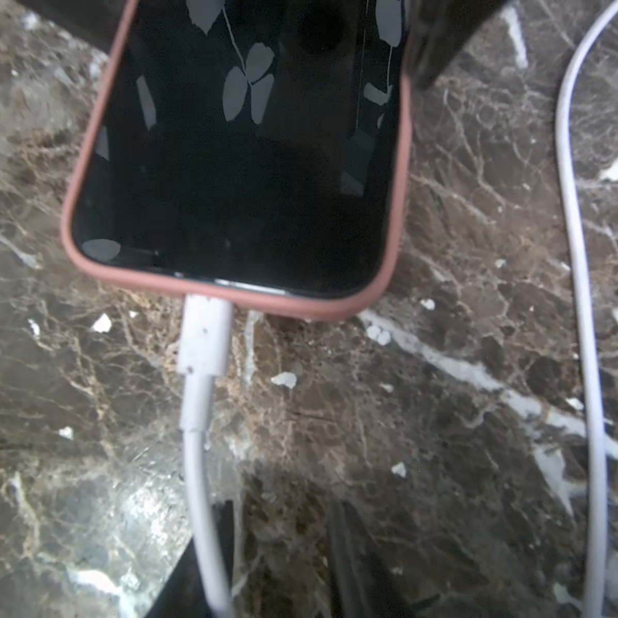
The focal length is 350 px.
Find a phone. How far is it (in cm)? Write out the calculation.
Location: (241, 176)
Endpoints: (86, 133), (407, 164)
Size in pixels = √((407 − 86)² + (164 − 133)²) = 322 px
Physical size ≈ 7.1 cm
Depth = focal length × physical size / size in pixels = 350 × 7.1 / 322 = 7.7 cm
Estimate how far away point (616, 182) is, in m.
0.124
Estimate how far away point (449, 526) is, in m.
0.104
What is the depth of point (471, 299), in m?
0.118
